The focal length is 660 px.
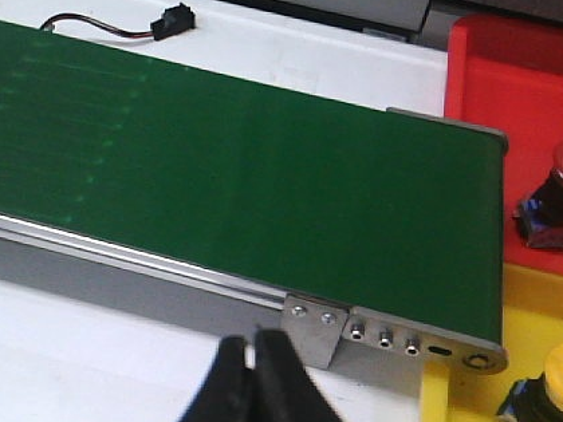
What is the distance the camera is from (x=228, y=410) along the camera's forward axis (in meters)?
0.086

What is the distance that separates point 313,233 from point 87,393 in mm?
153

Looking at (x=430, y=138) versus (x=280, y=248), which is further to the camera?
(x=430, y=138)

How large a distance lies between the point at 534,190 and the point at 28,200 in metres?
0.318

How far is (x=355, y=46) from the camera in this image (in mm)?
579

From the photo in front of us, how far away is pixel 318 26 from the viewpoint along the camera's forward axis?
23.28 inches

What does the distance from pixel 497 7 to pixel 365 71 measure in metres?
0.117

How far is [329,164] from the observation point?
1.299 feet

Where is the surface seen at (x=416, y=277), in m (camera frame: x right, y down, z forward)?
(0.071, 0.035, 0.354)

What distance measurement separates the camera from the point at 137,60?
0.429 m

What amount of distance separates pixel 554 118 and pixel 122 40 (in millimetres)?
359

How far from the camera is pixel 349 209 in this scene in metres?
0.377

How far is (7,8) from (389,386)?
1.441 ft

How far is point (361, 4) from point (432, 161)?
0.772ft

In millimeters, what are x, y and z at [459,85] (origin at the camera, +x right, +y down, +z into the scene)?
(135, -96, 514)

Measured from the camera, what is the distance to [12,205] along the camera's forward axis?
34.9 centimetres

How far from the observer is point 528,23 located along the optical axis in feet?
1.821

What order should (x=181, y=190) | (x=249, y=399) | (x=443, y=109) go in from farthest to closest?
(x=443, y=109), (x=181, y=190), (x=249, y=399)

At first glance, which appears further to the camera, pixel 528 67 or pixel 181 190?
pixel 528 67

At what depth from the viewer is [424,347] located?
34.2cm

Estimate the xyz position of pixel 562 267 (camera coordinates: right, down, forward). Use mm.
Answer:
(171, 34, 416)

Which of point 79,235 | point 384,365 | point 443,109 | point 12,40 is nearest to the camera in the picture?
point 79,235
